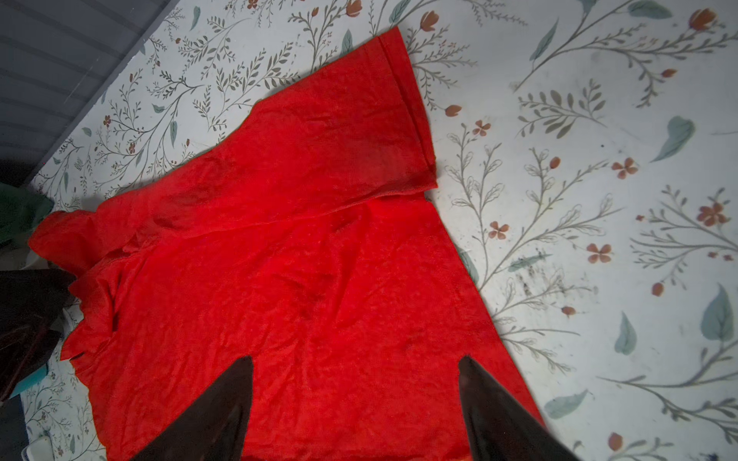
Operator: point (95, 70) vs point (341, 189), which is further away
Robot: point (95, 70)
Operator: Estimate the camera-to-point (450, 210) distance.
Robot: 214 mm
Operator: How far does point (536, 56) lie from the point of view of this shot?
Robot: 188 mm
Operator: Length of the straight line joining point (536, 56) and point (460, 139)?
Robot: 72 mm
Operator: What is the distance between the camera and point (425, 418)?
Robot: 221 mm
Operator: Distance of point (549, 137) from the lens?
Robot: 186 mm
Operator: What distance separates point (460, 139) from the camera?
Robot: 209 mm
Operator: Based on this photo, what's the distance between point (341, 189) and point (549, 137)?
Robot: 162 mm
